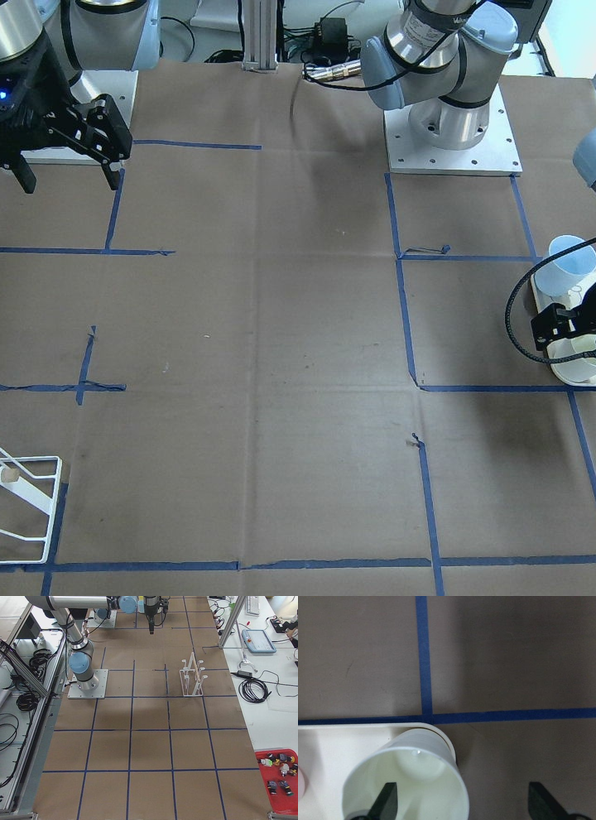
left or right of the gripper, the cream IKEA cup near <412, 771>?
Left.
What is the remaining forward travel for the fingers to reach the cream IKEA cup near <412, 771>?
5.1 cm.
